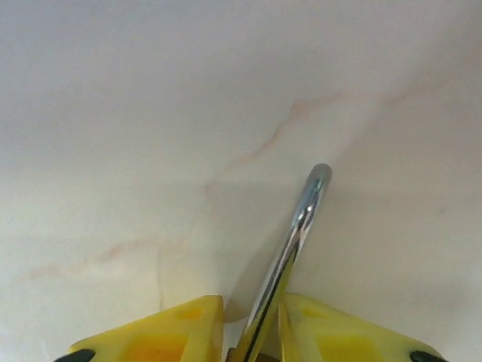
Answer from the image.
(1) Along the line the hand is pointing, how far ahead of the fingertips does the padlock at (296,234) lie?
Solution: 0.5 cm
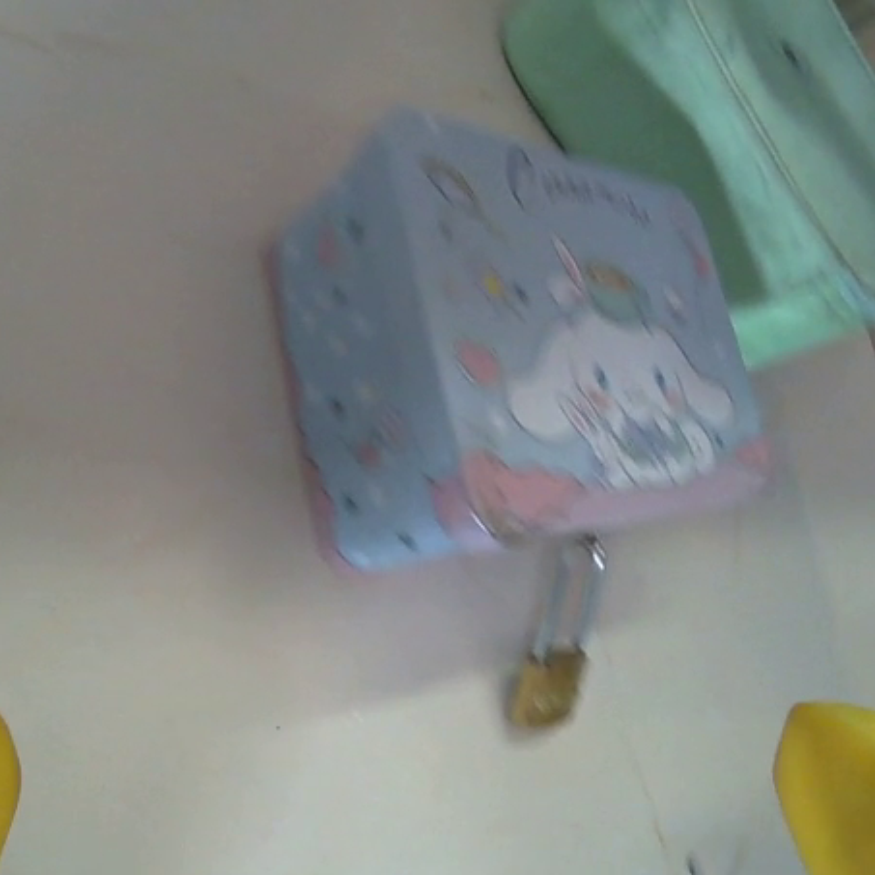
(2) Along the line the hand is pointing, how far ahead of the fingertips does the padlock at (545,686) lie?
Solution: 14.1 cm
